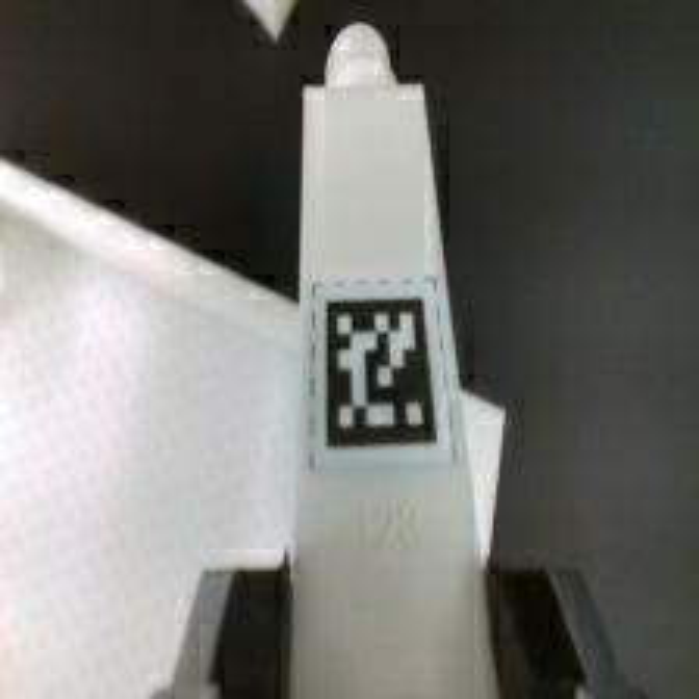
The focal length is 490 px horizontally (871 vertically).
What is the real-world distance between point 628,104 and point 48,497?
0.273m

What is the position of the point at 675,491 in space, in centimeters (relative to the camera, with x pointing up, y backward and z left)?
(-3.6, -21.6, -14.0)

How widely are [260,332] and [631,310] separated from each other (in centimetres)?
16.6

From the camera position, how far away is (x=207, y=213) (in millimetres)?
214

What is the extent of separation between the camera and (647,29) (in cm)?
24.2

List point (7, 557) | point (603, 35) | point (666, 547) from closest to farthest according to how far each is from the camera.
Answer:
point (7, 557), point (666, 547), point (603, 35)

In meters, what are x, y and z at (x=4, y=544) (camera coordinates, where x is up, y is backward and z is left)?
(-0.044, -0.190, 0.135)

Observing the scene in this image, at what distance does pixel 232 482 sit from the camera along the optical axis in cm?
19.9

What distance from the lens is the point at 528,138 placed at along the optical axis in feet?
0.755

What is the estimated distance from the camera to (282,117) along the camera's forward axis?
222 millimetres

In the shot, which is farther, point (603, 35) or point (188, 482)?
point (603, 35)

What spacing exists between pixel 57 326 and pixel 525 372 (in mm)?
197

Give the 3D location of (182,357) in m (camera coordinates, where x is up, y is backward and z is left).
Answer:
(-0.003, -0.204, 0.071)

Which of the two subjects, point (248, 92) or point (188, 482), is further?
point (248, 92)

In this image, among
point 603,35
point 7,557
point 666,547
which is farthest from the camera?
point 603,35

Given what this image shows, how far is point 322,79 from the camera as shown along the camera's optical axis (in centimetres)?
22.5

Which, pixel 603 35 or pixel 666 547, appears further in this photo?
pixel 603 35

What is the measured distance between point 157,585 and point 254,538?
0.125ft

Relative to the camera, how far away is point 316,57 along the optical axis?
0.743 feet

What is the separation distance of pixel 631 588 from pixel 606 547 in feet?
0.045

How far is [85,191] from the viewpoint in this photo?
21.0 centimetres

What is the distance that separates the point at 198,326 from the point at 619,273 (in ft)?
0.615

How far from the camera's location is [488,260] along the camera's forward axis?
0.728 feet
